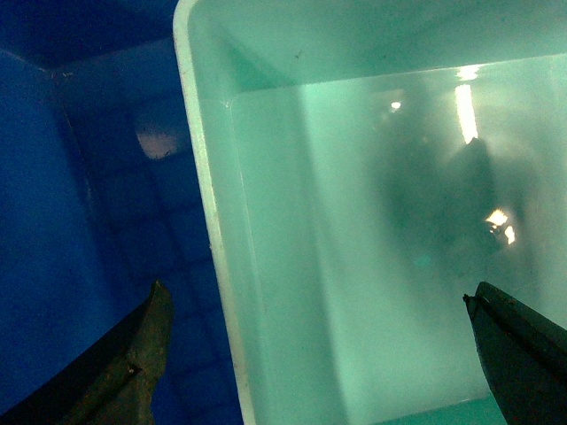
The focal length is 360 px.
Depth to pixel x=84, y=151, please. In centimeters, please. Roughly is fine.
approx. 19 cm

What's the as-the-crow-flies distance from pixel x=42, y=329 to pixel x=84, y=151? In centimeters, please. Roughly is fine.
approx. 10 cm

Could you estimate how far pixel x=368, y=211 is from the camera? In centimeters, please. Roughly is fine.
approx. 21 cm

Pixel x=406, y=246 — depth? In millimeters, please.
approx. 215 mm

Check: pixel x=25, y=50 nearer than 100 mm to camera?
no

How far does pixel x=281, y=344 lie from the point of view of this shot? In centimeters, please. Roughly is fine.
approx. 21 cm

